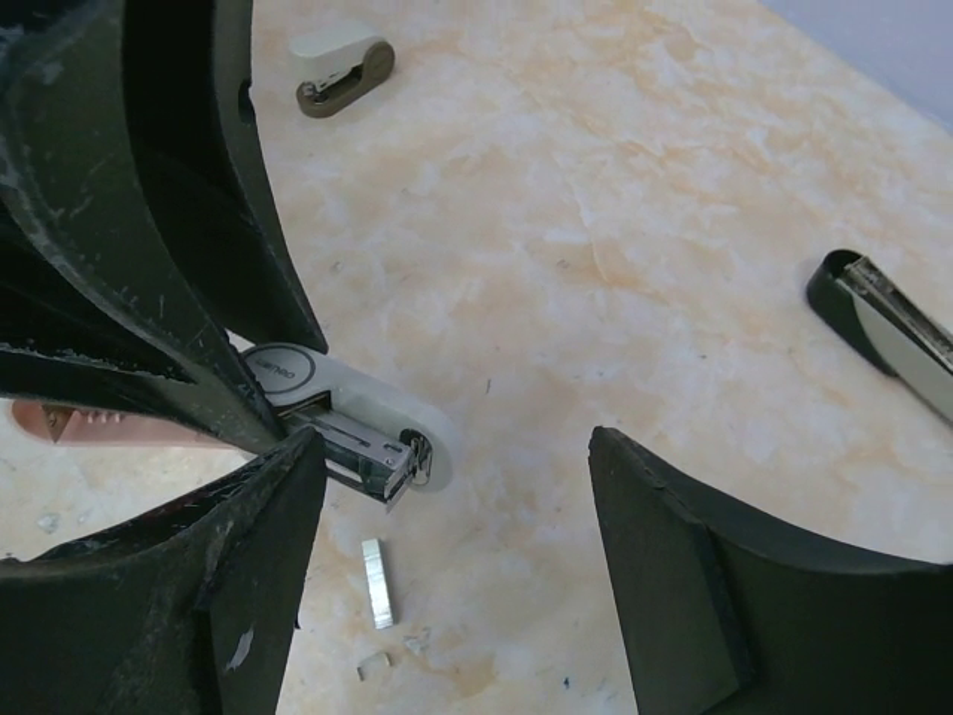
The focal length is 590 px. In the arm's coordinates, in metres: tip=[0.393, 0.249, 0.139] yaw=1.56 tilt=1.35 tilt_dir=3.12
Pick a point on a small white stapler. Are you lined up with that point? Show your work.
Small white stapler: at (343, 60)
Where the gripper would land if it went straight down: (461, 443)
Offset right in the image: about -0.072 m
Offset up in the image: about 0.264 m
Image right, in the arm's axes = (cos(yaw), sin(yaw)) = (cos(1.56), sin(1.56)) = (0.011, 1.000)
Image up, in the arm's axes = (-sin(yaw), cos(yaw)) = (-1.000, 0.011)
Move = offset right * image right + offset up * image up = -0.072 * (0.011, 1.000) + 0.264 * (-1.000, 0.011) = (-0.265, -0.069) m
Target = tip + move = (0.393, 0.249) + (-0.265, -0.069) = (0.128, 0.180) m
Length of the move = sqrt((-0.265)^2 + (-0.069)^2) = 0.274 m
Lined up (within 0.02 m)? 0.274 >= 0.02, so no
